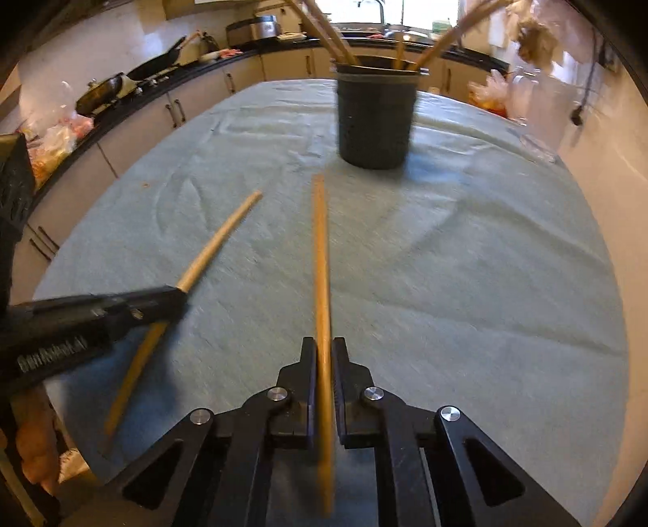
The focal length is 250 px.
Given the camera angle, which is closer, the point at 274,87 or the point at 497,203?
the point at 497,203

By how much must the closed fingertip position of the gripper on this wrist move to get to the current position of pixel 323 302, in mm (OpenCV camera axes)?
(1, -24, 14)

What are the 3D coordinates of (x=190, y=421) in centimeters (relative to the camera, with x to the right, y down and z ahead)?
(-4.1, 4.5, 6.2)

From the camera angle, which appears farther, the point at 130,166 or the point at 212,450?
the point at 130,166

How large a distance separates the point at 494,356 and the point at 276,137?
312mm

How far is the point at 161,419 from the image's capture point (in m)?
0.11

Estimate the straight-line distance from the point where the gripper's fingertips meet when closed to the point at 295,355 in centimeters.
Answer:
1.5

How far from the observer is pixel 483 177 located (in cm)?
20.8

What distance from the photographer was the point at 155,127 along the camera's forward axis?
74.4 cm

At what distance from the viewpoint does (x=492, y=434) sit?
0.307 ft

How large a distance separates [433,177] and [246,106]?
361 millimetres

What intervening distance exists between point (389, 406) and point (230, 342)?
10.0 centimetres

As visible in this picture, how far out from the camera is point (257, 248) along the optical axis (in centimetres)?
17.4

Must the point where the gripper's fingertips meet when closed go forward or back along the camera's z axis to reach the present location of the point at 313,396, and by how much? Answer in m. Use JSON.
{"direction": "back", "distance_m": 0.047}

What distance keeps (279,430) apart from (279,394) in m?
0.01

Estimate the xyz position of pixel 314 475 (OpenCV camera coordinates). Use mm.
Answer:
(-3, 97, 96)

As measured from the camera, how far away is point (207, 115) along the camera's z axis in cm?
36.7

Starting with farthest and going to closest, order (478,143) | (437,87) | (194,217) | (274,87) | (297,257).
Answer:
1. (437,87)
2. (274,87)
3. (478,143)
4. (194,217)
5. (297,257)

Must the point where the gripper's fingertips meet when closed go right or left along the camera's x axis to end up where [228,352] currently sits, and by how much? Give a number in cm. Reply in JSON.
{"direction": "left", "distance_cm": 5.4}

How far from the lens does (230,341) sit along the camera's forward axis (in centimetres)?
13.8

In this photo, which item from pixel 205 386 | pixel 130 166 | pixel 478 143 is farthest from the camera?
pixel 130 166

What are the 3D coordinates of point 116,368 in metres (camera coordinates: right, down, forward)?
(-0.148, 0.064, 0.127)

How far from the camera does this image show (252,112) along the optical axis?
0.34 meters

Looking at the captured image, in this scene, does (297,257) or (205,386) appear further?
(297,257)

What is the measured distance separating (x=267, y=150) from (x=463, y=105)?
41.3cm

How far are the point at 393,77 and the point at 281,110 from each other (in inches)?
9.90

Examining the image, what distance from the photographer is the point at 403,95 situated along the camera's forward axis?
0.15m
